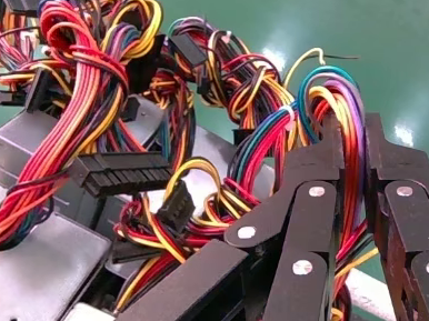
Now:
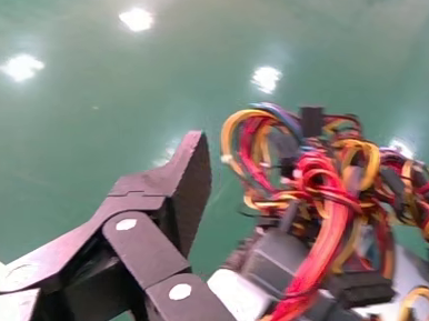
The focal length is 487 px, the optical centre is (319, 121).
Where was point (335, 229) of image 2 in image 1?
[83, 99]
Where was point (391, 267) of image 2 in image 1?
[185, 151]
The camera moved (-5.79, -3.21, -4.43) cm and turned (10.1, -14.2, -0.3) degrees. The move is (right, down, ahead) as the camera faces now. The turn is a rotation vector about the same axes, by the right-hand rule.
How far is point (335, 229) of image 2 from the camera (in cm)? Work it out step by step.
In image 1: (83, 99)
Lens distortion: small
Corrected for the turn = (83, 99) rotated by (-10.1, 14.2, 0.3) degrees = (218, 183)
Parallax in x = 218 - 335 = -117 px
Pixels from centre = 218 - 319 = -101 px
Depth = (focal length * move right - pixels from centre * move ahead) / parallax = (487 * (-5.79) - (-101) * (-4.43)) / (-117) = (-2819.73 - 447.43) / (-117) = -3267.16 / (-117) = 27.9 cm
